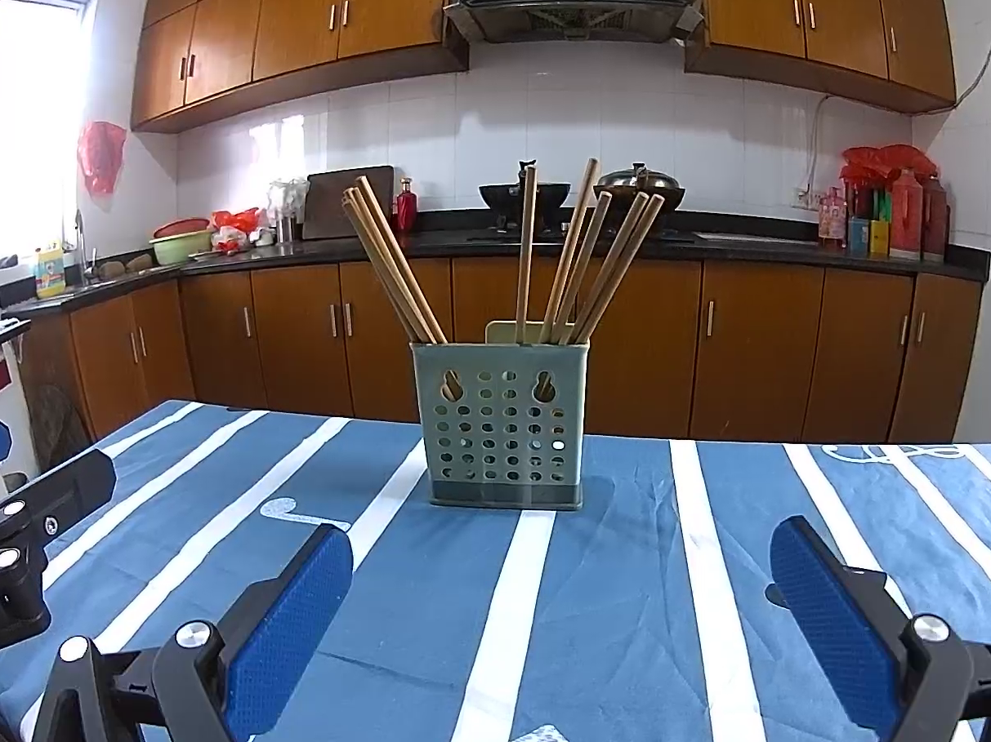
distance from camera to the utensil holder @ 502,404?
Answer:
38.5 centimeters
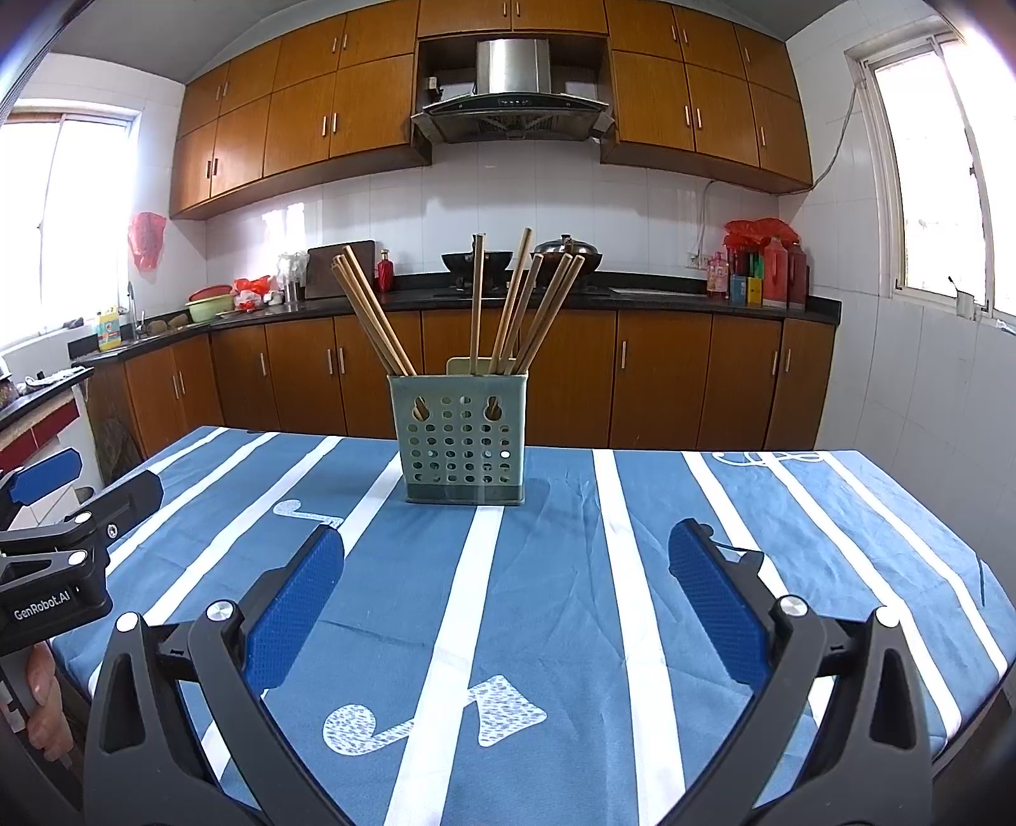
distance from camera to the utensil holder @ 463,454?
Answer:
39.6 centimeters
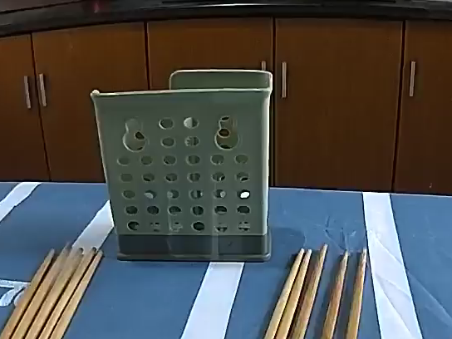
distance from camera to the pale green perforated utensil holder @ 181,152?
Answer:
37.7 centimeters
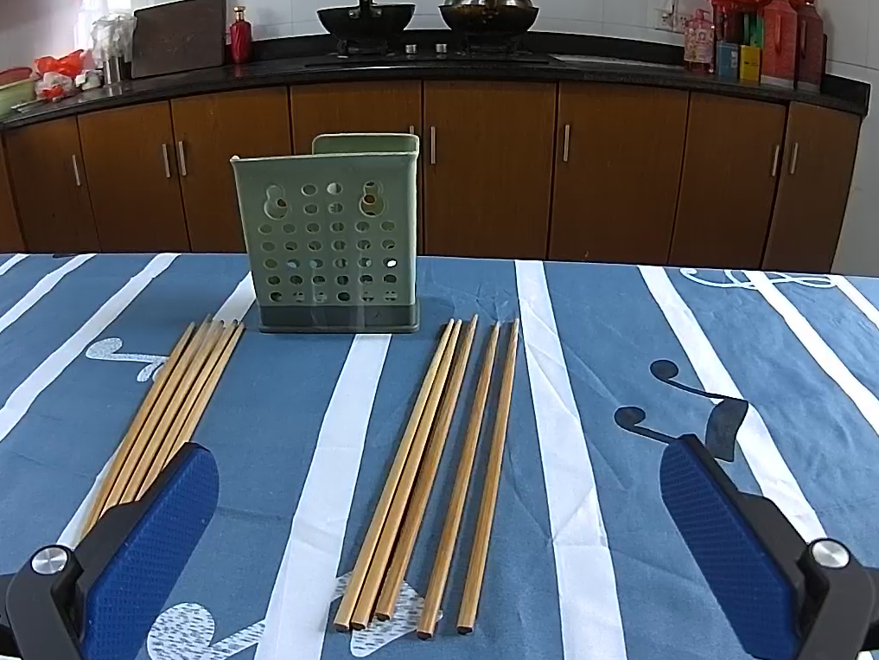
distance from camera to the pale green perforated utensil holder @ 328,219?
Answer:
37.7 centimeters
